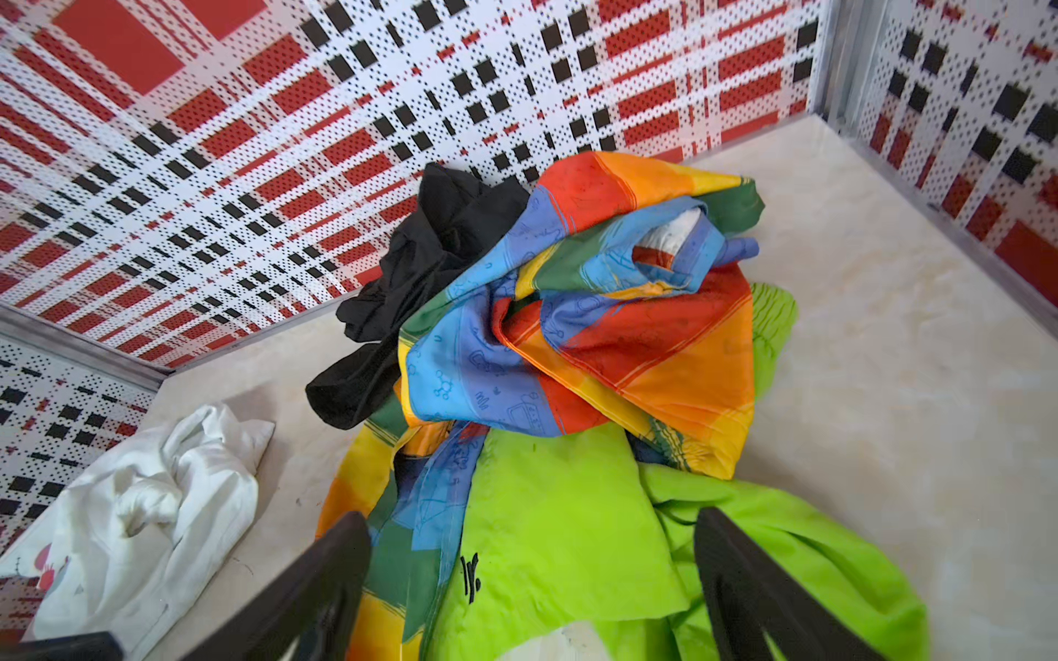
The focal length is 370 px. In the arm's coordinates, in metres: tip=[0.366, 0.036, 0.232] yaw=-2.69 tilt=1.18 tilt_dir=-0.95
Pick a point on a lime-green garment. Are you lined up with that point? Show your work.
Lime-green garment: at (572, 486)
Where the gripper would land, going straight down: (635, 592)
Offset right in the picture ~ -0.027 m
Offset up in the picture ~ 0.051 m
Picture right, in the arm's axes = (cos(yaw), sin(yaw)) = (cos(-2.69), sin(-2.69)) = (-0.900, -0.436)
Picture up, in the arm's axes = (-sin(yaw), cos(yaw)) = (0.436, -0.900)
Move = offset right * picture right + offset up * picture up = -0.027 * (-0.900, -0.436) + 0.051 * (0.436, -0.900) = (0.047, -0.034) m
New position = tip + move = (0.366, 0.036) + (0.047, -0.034) = (0.413, 0.002) m
Length of the move = sqrt(0.047**2 + (-0.034)**2) = 0.058 m
Lined up (within 0.02 m)? 0.058 >= 0.02, so no
